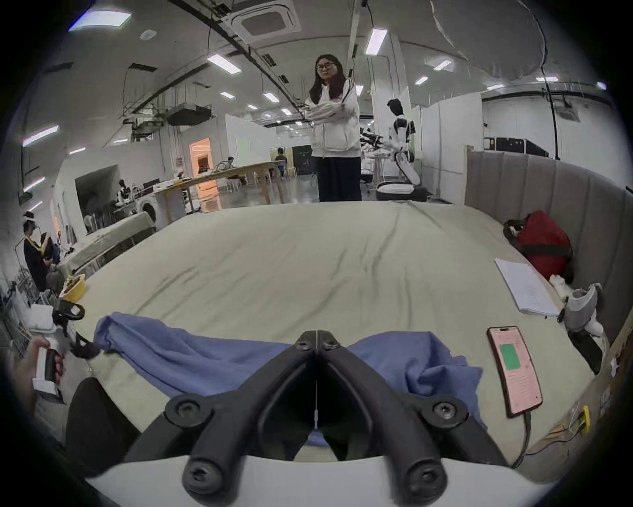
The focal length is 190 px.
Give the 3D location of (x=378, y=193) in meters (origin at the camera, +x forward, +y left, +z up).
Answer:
(2.368, -0.839, 0.817)

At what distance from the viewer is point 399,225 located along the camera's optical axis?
0.65 meters

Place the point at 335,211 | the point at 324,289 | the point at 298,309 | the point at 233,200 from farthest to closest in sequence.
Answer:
the point at 233,200 > the point at 335,211 > the point at 324,289 > the point at 298,309

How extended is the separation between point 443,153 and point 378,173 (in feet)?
6.70

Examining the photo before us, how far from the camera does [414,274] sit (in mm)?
383

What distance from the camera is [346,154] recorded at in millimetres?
1186

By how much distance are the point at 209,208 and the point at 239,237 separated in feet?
14.22

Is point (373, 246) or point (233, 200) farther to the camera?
point (233, 200)

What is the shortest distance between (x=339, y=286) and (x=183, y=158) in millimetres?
8695

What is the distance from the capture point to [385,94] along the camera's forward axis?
12.598 feet

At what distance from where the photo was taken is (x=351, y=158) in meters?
1.22

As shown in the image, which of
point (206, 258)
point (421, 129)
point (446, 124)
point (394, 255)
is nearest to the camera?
point (394, 255)

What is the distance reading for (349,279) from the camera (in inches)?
15.47

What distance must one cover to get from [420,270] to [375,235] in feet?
0.71

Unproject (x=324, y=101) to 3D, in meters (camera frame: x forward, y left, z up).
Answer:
(1.008, -0.056, 1.041)

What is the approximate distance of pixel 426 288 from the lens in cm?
33.7

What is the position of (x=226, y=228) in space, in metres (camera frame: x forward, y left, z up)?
(0.794, 0.412, 0.117)

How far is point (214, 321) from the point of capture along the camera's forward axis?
300 millimetres

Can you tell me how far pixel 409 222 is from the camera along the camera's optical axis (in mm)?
670

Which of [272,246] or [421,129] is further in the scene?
[421,129]

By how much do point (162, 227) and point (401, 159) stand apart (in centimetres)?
351.7

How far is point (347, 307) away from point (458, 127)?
10.516 ft

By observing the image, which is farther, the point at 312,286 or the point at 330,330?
the point at 312,286
